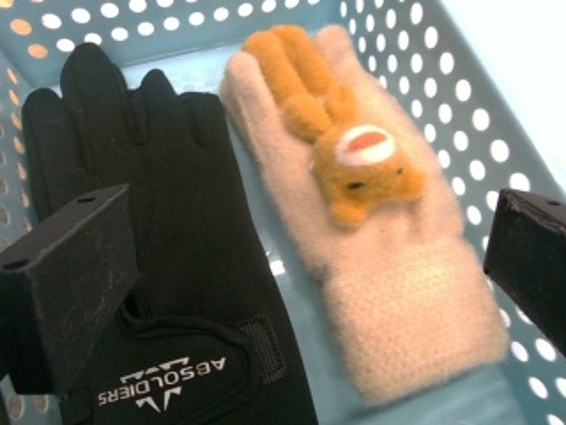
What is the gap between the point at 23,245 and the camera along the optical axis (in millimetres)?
68

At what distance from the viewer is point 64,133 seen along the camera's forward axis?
0.576ft

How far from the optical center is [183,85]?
0.751 feet

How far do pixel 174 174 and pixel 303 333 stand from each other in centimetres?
9.4

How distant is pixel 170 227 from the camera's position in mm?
159

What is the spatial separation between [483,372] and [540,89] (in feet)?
0.626

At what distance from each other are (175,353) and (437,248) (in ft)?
0.363

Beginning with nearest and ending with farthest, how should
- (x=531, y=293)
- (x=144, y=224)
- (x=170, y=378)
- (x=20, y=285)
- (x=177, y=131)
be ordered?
(x=20, y=285) → (x=531, y=293) → (x=170, y=378) → (x=144, y=224) → (x=177, y=131)

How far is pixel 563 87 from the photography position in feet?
0.834

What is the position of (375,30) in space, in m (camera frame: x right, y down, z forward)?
(0.051, -0.099, 0.208)

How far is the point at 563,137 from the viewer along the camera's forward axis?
23.9 cm

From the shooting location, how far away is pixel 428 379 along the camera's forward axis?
14.1 centimetres

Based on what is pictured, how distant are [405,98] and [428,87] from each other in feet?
0.062

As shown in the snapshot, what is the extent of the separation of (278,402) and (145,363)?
0.051 metres

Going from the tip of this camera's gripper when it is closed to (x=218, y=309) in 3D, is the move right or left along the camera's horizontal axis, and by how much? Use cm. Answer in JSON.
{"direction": "left", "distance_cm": 3.6}

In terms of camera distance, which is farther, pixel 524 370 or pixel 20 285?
pixel 524 370

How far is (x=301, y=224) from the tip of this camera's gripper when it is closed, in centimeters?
5.5

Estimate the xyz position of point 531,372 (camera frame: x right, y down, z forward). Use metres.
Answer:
(0.105, 0.067, 0.159)

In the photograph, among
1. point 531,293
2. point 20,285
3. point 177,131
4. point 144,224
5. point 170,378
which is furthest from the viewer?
point 177,131

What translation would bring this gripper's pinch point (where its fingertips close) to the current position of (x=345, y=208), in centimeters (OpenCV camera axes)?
(1.4, -0.4, 4.3)

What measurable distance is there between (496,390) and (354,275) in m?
0.094

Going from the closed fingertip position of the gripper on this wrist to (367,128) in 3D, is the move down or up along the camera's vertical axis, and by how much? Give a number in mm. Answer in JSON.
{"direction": "up", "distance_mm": 35}

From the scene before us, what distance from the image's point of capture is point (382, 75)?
0.212 meters

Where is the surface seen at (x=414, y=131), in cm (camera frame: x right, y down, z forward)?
(6.3, -3.9, 18.3)

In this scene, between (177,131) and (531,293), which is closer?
(531,293)

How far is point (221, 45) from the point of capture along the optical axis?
0.795 feet
